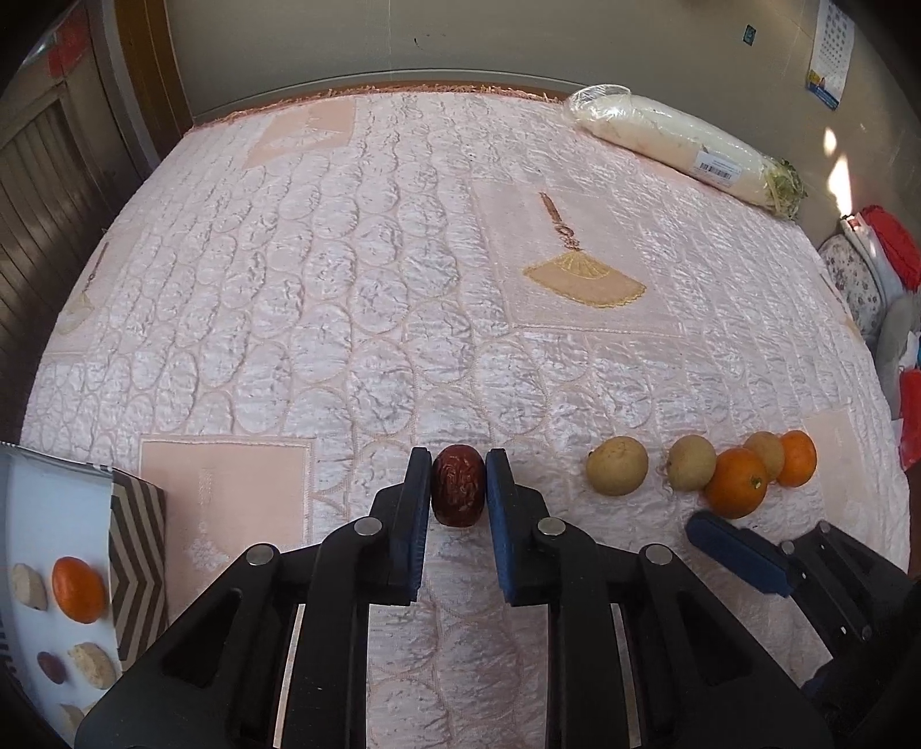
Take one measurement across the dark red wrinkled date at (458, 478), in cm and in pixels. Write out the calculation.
Actual size ~ 2.9 cm
Edges: (458, 444), (458, 528)
Size in the image = 528 - 444 = 84 px
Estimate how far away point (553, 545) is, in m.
0.072
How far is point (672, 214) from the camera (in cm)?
23.6
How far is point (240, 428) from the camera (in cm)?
13.4
